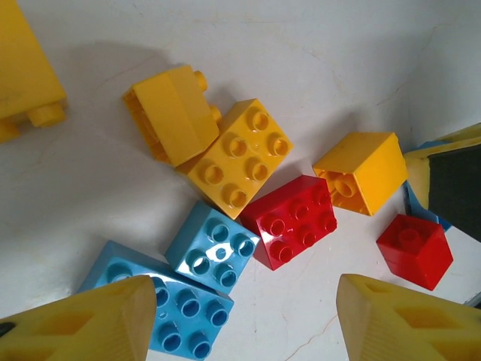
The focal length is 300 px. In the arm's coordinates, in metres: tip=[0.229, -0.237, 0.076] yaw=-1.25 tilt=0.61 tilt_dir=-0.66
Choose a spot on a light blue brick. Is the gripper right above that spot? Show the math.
Light blue brick: pixel (212, 248)
Going straight down, the gripper lands at: (197, 250)
Error right in the image ≈ 0.007 m
Error up in the image ≈ 0.000 m
Image right, in the arm's axes = (cos(yaw), sin(yaw)) = (cos(-1.25), sin(-1.25)) = (0.315, -0.949)
Image up, in the arm's axes = (-sin(yaw), cos(yaw)) = (0.949, 0.315)
Move = error right * image right + error up * image up = 0.007 * (0.315, -0.949) + 0.000 * (0.949, 0.315) = (0.002, -0.007) m
Target = tip + move = (0.229, -0.237) + (0.002, -0.007) = (0.231, -0.244) m
Distance to move = sqrt(0.002^2 + (-0.007)^2) = 0.007 m
Lined up (within 0.02 m)? 0.007 < 0.02, so yes
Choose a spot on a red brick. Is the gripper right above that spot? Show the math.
Red brick: pixel (296, 222)
Going straight down, the gripper lands at: (197, 250)
Error right in the image ≈ 0.054 m
Error up in the image ≈ 0.005 m
Image right, in the arm's axes = (cos(yaw), sin(yaw)) = (cos(-1.25), sin(-1.25)) = (0.315, -0.949)
Image up, in the arm's axes = (-sin(yaw), cos(yaw)) = (0.949, 0.315)
Move = error right * image right + error up * image up = 0.054 * (0.315, -0.949) + 0.005 * (0.949, 0.315) = (0.022, -0.050) m
Target = tip + move = (0.229, -0.237) + (0.022, -0.050) = (0.251, -0.287) m
Distance to move = sqrt(0.022^2 + (-0.050)^2) = 0.055 m
Lined up (within 0.02 m)? 0.055 >= 0.02, so no
